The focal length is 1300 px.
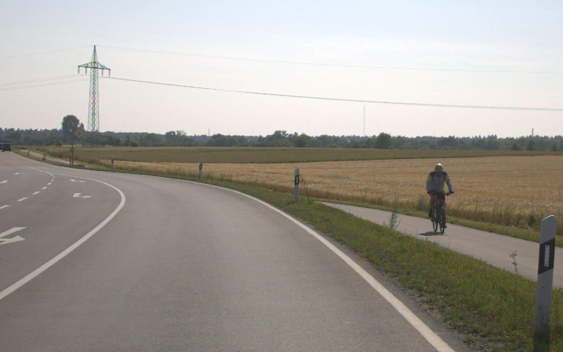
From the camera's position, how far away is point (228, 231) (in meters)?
24.4

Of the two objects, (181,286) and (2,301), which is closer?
(2,301)

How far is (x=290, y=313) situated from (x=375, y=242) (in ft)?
28.7

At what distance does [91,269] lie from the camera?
16.6 m

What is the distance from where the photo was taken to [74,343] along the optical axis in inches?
410

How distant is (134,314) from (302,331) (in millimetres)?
1866

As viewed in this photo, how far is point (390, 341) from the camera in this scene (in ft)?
34.7

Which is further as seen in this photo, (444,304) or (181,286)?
(181,286)

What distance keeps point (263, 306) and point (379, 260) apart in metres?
5.31

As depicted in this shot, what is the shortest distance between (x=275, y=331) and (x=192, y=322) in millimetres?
886

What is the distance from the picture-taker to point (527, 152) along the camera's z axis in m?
10.9

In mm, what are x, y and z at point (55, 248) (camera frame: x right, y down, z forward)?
(-3513, 1116, 20162)

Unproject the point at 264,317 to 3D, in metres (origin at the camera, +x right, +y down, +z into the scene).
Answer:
(-0.16, 1.30, 12.02)

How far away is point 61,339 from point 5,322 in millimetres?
1340

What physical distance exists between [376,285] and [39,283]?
392 centimetres

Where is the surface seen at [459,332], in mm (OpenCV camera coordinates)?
(1517, 1327, 11090)

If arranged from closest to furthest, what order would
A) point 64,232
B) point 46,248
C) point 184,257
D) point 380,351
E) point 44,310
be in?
point 380,351
point 44,310
point 184,257
point 46,248
point 64,232

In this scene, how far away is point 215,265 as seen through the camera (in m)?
17.3

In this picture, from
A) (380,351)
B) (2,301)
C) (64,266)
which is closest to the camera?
(380,351)

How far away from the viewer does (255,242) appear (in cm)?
2134

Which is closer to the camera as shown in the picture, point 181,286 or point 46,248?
point 181,286

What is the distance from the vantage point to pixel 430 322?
11.7 meters

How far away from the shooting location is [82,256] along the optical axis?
61.0 ft
